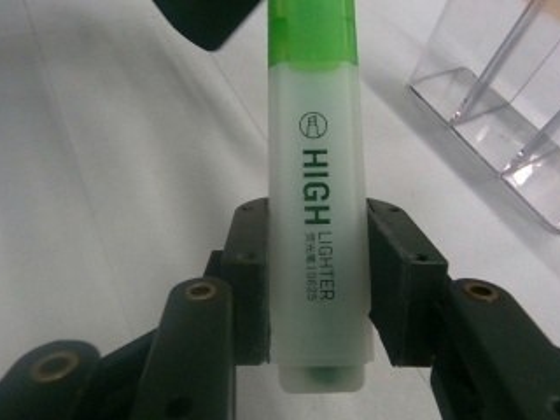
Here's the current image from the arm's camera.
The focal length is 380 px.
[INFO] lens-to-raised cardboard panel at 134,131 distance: No raised cardboard panel in this image
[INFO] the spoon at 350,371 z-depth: Not in the image
